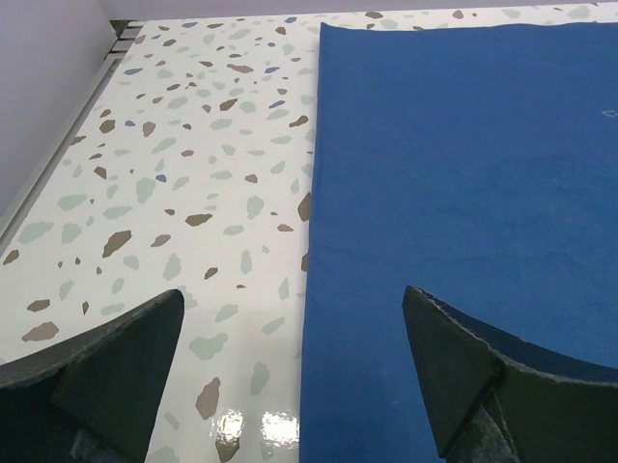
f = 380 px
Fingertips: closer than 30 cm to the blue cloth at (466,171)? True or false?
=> True
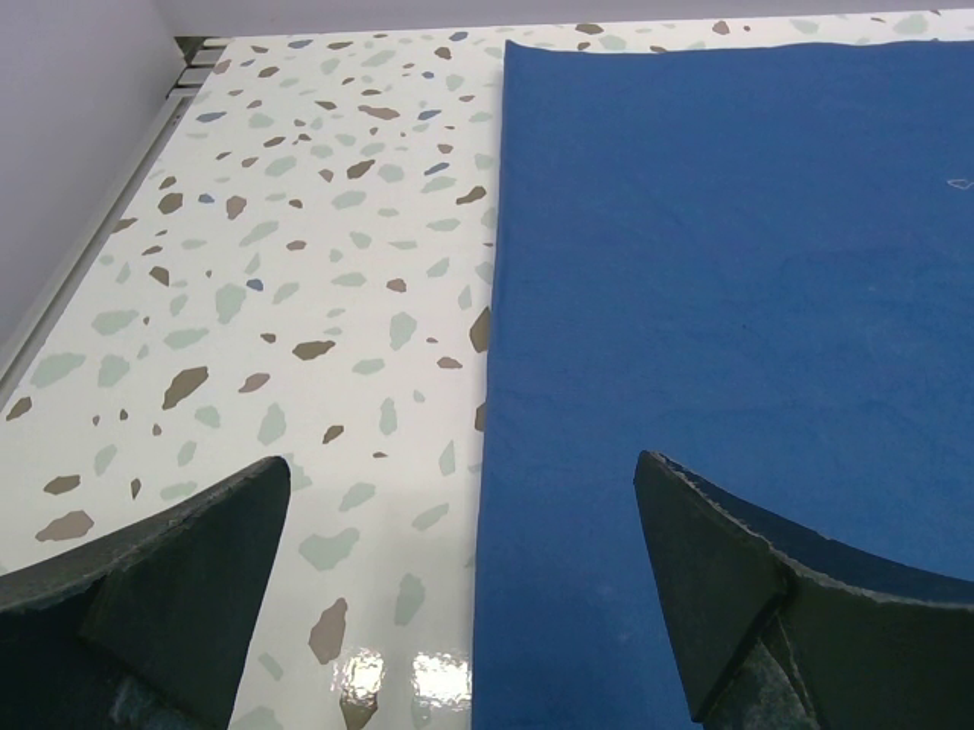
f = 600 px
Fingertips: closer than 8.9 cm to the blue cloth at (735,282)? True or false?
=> False
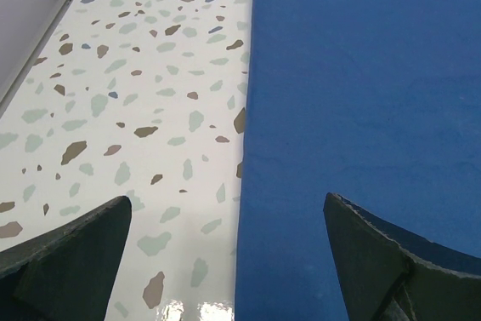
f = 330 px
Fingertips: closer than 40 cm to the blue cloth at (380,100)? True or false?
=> True
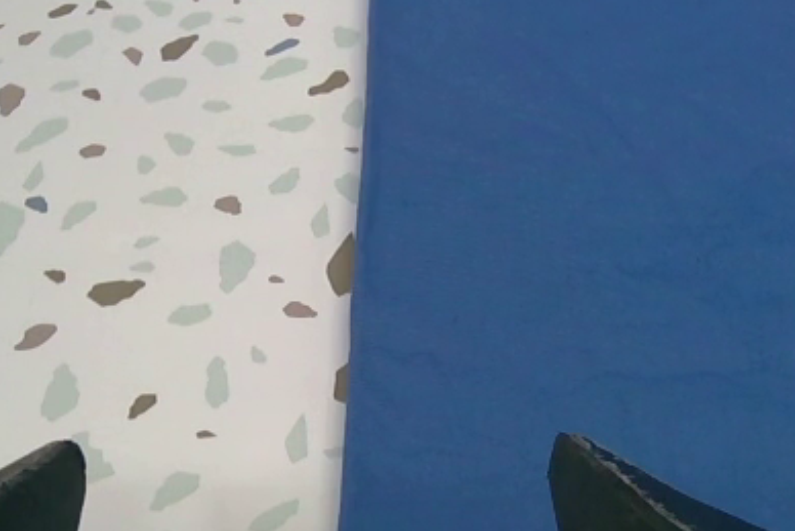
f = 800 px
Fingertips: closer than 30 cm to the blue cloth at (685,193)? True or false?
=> True
